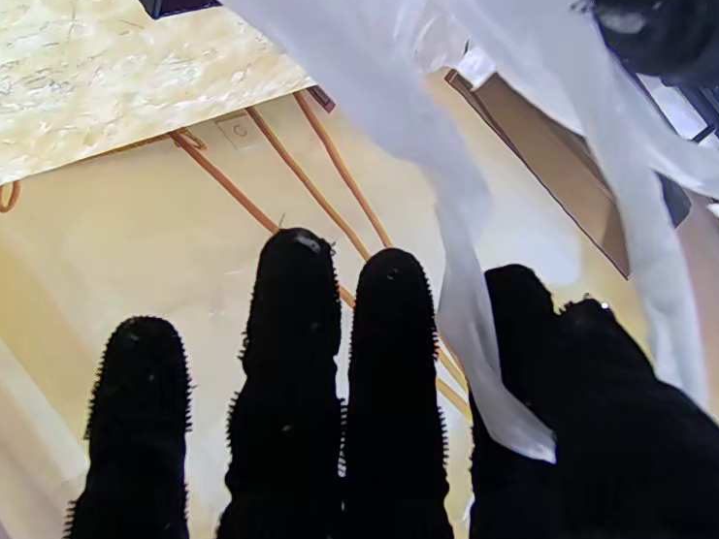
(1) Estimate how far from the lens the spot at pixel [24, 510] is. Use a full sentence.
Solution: From the look of it, the spot at pixel [24, 510] is 323 mm from the camera.
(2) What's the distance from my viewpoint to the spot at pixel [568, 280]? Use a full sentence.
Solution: Measured from the camera, the spot at pixel [568, 280] is 645 mm away.
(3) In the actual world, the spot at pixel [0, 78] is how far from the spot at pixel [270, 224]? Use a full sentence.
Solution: The vector from the spot at pixel [0, 78] to the spot at pixel [270, 224] has a length of 249 mm.
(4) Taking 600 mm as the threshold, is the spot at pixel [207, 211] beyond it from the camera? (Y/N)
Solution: N
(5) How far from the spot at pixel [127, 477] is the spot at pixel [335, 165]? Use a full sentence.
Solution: The vector from the spot at pixel [335, 165] to the spot at pixel [127, 477] has a length of 539 mm.
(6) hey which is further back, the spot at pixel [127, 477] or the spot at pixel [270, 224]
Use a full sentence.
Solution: Of the pair the spot at pixel [127, 477] and the spot at pixel [270, 224], the one farther out is the spot at pixel [270, 224].
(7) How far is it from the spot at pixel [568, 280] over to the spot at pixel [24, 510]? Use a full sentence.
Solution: A string stretched from the spot at pixel [568, 280] to the spot at pixel [24, 510] would measure 575 mm.
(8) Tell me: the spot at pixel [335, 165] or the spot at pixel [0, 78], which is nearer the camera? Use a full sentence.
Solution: In this photo, of the spot at pixel [335, 165] and the spot at pixel [0, 78], the one closer to the camera is the spot at pixel [0, 78].
